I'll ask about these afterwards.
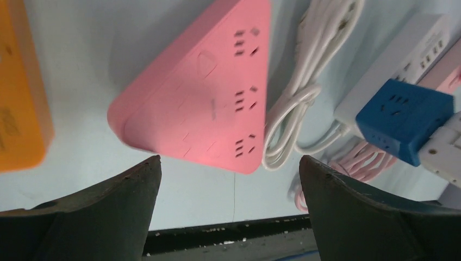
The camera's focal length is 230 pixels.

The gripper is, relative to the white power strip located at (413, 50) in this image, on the left.
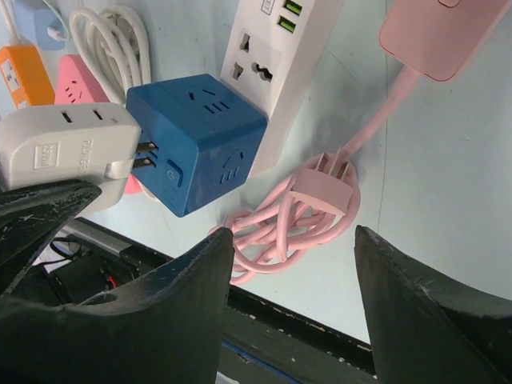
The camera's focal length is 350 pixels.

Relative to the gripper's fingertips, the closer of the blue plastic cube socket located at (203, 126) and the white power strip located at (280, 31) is the blue plastic cube socket.
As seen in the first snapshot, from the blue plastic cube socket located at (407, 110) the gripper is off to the left.
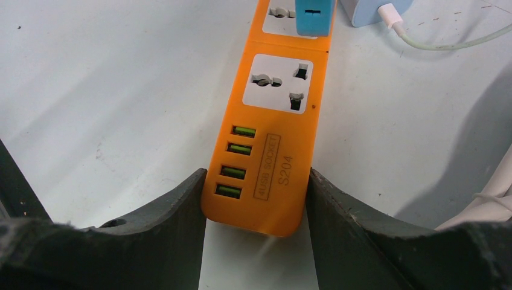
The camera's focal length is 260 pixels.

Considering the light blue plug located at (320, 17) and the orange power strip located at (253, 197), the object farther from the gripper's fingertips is the light blue plug.
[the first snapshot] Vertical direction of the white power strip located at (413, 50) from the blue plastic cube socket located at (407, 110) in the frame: up
